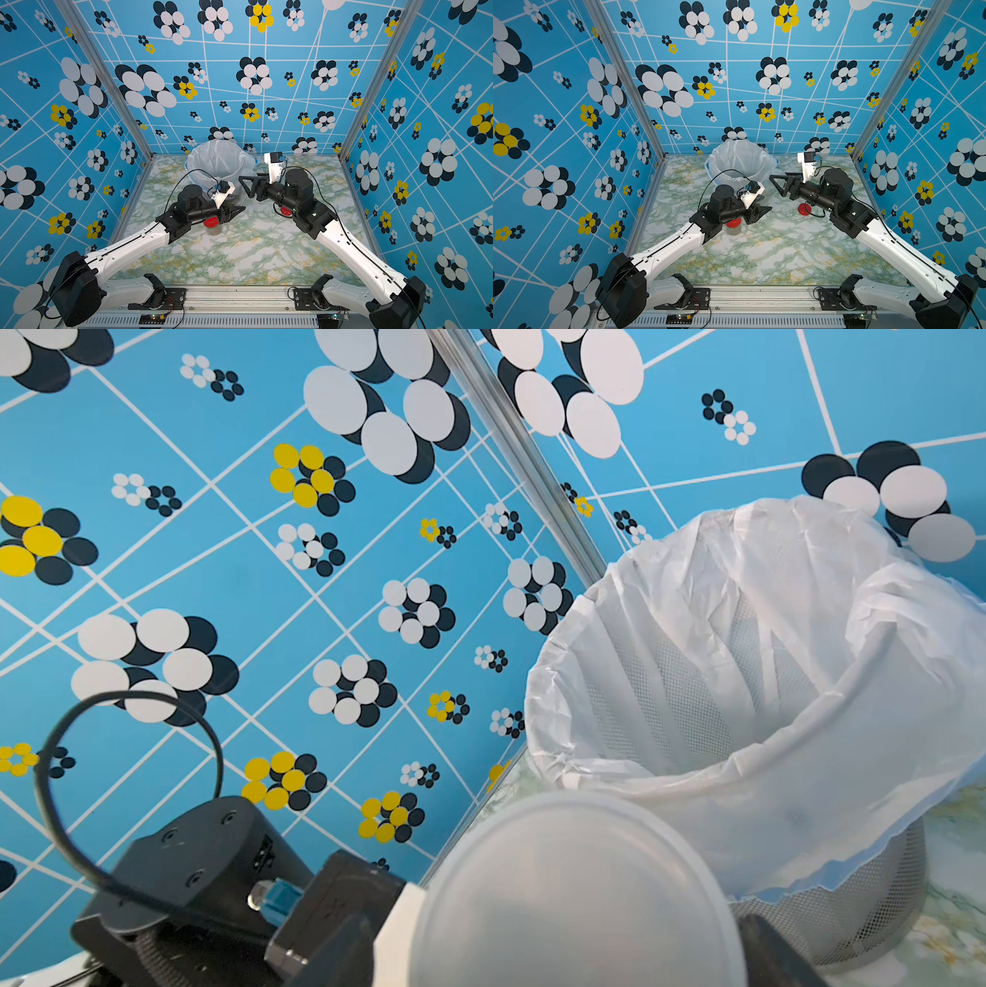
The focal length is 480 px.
1. How far in front of the end effector tip, along its axis, is the white bag @ (795, 665)? Measure in inches.
11.7 inches
2. How far does the white bag @ (795, 665) sit to either side of the jaws? Measure in inches.
right by 8.1 inches
